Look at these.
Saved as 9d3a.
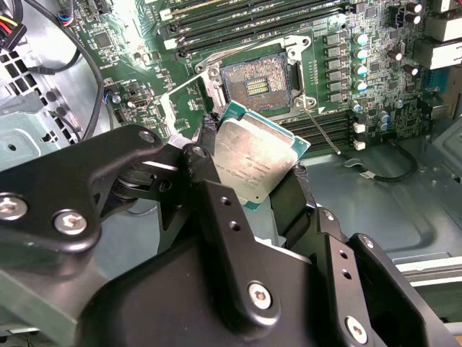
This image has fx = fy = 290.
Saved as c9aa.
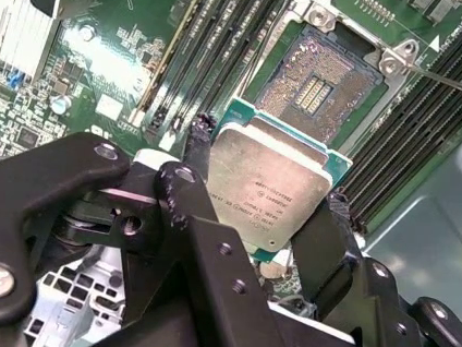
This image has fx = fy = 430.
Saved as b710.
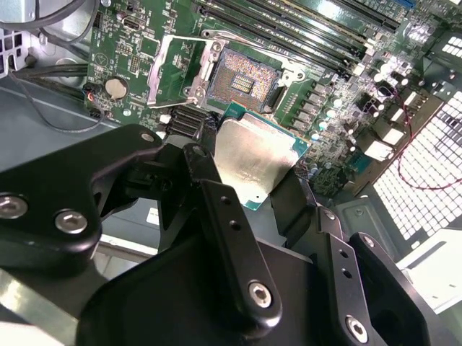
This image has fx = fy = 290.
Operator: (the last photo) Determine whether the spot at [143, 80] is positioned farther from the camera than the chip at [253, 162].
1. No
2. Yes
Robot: 2
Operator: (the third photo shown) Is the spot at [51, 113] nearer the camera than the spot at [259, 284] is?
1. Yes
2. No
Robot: 2
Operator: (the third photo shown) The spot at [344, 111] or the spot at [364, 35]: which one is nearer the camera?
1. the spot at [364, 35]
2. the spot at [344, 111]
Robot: 1
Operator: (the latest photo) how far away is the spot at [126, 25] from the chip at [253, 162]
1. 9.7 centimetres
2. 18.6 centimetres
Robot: 2
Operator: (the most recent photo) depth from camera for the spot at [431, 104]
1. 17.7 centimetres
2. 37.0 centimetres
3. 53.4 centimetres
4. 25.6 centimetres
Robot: 4
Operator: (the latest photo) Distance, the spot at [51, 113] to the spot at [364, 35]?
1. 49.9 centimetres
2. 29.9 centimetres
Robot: 2
